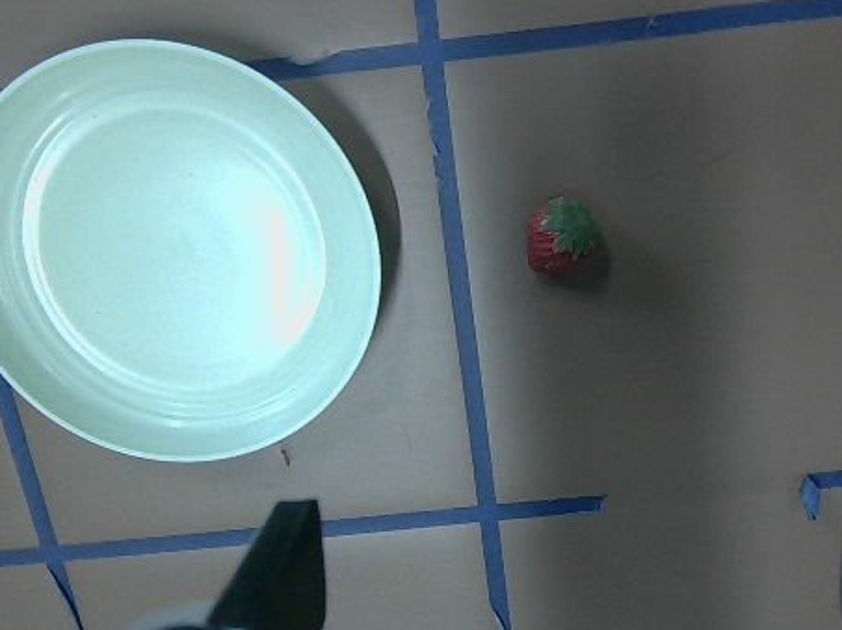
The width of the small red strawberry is 0.033 m.
